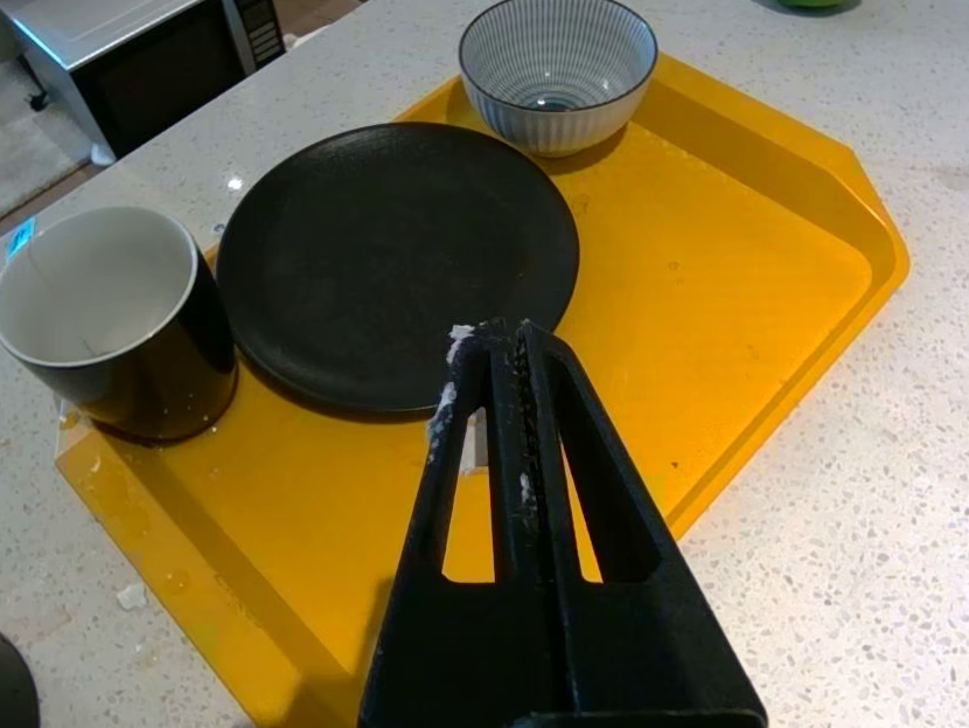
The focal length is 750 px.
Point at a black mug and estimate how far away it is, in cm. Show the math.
Pixel: (103, 303)
Edges: (65, 220), (165, 441)
Apparent size = sqrt((165 - 65)**2 + (441 - 220)**2) = 243 px
Physical size ~ 11.4 cm
Depth = focal length * physical size / apparent size = 750 * 11.4 / 243 = 35.2 cm
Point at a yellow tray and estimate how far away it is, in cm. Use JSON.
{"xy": [745, 303], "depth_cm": 41.7}
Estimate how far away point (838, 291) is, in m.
0.418
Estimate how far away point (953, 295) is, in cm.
41.1
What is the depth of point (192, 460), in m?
0.385
